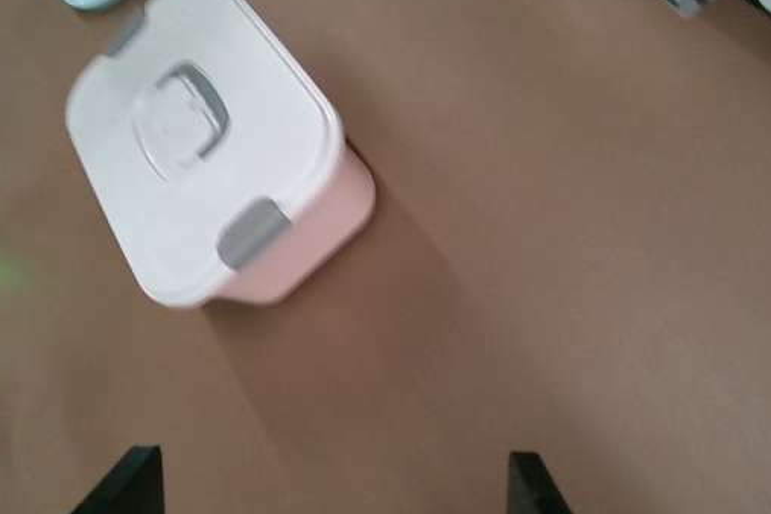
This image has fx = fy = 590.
The horizontal and vertical correction to target the white lid at 209,140 is 141 mm left and 116 mm up.
Moving straight along its axis, the tool tip reaches the level of the white lid at 209,140 after 389 mm.
